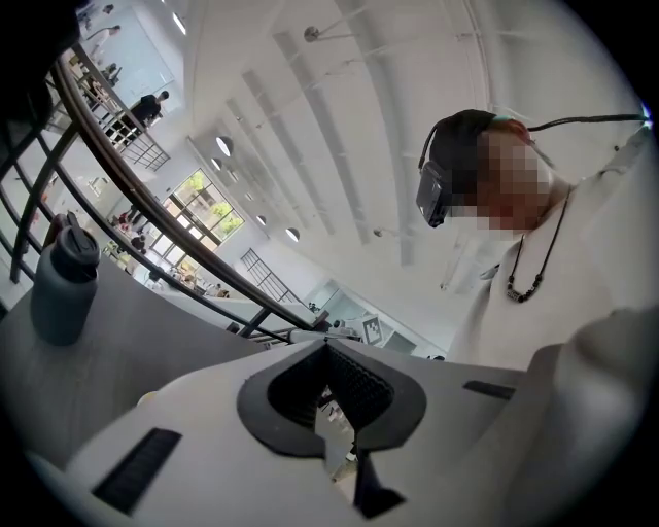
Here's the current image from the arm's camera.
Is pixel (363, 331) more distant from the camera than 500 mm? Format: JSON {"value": false}
